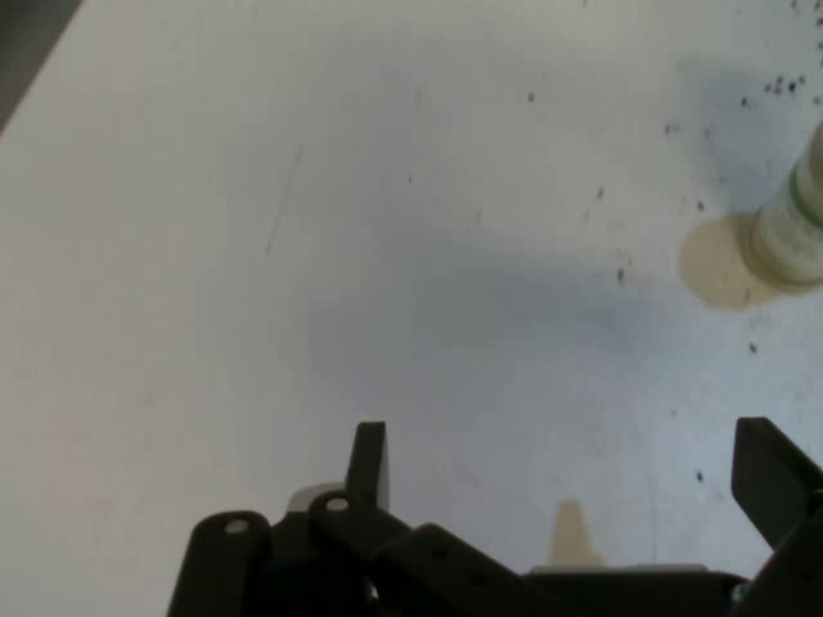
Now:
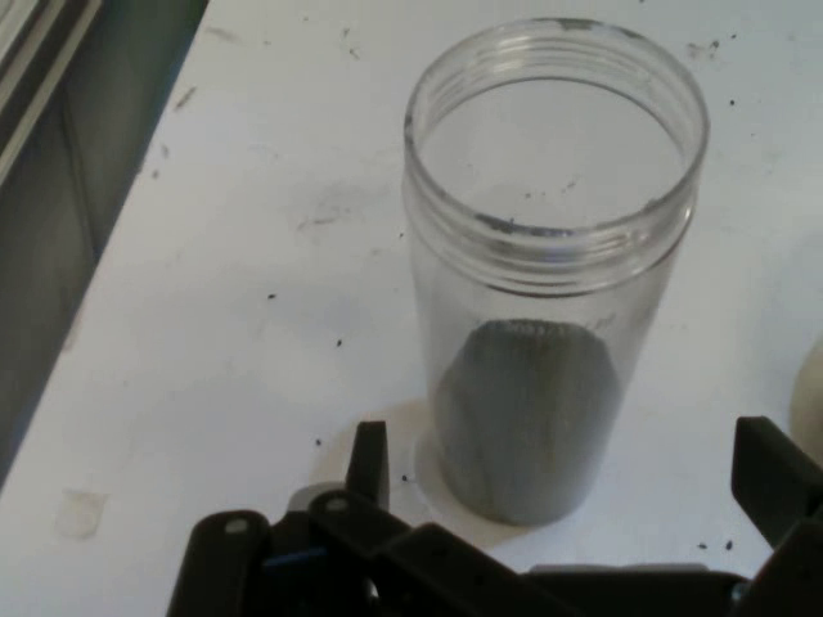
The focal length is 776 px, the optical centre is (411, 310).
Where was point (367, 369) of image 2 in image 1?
out of view
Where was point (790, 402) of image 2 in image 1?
out of view
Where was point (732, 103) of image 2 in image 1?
out of view
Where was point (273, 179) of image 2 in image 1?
out of view
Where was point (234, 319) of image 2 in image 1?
out of view
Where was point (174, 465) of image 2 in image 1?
out of view
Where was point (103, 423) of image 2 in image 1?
out of view
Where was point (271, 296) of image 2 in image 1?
out of view
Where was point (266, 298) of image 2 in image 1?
out of view
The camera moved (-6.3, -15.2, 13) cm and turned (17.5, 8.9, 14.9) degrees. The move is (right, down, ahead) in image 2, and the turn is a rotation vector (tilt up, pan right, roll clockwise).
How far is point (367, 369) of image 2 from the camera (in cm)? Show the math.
Same point in image 1: out of view, so can't triangulate
Depth ~ 33.4 cm
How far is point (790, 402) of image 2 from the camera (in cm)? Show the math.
Same point in image 1: out of view, so can't triangulate
Depth ~ 31.2 cm
